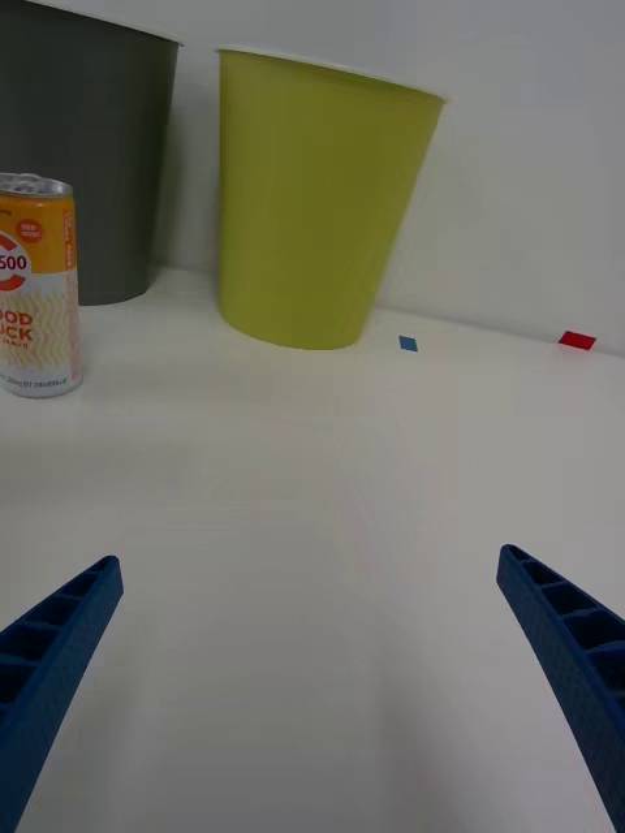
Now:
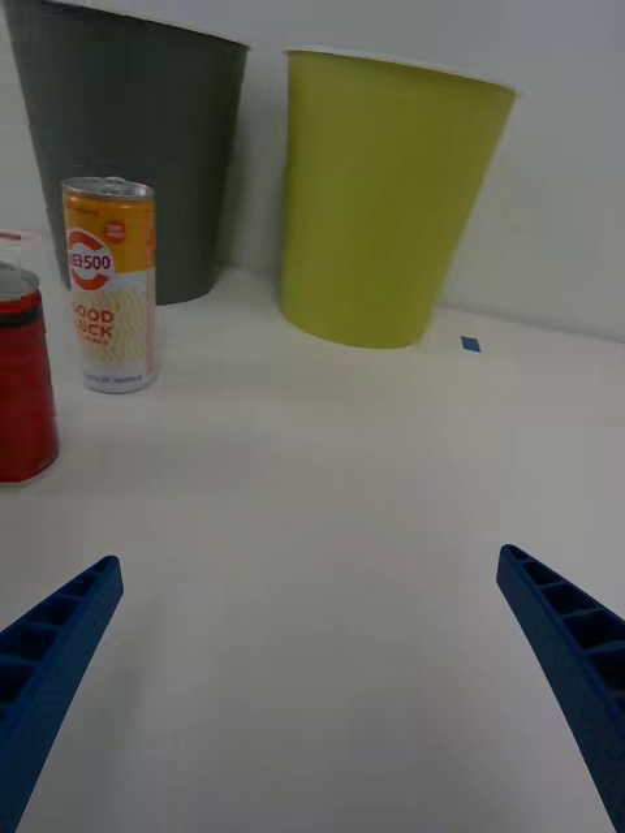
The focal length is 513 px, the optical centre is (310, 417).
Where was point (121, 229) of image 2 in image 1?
[37, 228]
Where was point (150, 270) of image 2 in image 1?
[71, 270]
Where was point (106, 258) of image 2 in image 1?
[21, 258]
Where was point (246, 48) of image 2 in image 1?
[177, 45]
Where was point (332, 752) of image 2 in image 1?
[245, 759]
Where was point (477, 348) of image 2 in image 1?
[414, 347]
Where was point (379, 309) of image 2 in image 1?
[315, 310]
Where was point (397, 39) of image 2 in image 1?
[331, 43]
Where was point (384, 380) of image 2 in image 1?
[320, 382]
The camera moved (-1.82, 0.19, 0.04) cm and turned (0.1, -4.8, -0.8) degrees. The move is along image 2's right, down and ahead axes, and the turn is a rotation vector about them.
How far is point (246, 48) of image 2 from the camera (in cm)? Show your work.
In image 1: (177, 45)
Lens distortion: too large to triangulate
Depth ≈ 44.5 cm
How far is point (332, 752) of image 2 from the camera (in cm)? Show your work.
In image 1: (245, 759)
Lens distortion: small
Without the rotation = (245, 759) rotated by (-0.1, 4.8, 0.8) degrees = (284, 757)
Shift in x = 284 - 332 = -48 px
Pixels from centre = 284 - 310 = -26 px
Depth = (focal length * move right - pixels from centre * move ahead) / shift = (513 * (-1.82) - (-26) * 0.04) / (-48) = (-933.66 - (-1.04)) / (-48) = -932.62 / (-48) = 19.4 cm
